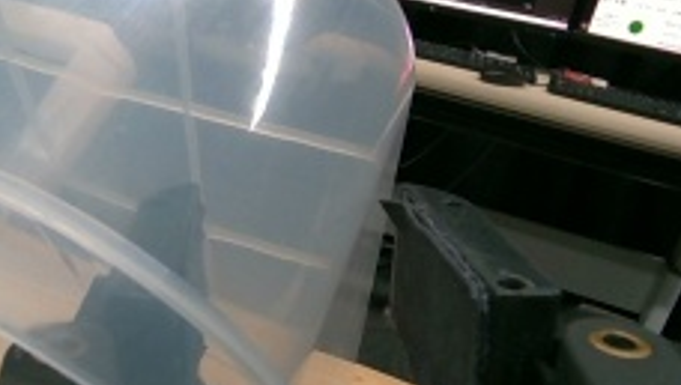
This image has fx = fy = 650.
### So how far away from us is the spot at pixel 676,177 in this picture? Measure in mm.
1104 mm

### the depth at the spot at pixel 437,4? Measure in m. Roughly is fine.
1.59 m

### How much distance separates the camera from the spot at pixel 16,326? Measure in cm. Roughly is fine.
6 cm

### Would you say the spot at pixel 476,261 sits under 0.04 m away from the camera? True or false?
false

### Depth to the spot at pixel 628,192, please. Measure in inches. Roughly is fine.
79 in

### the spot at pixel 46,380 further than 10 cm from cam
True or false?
false

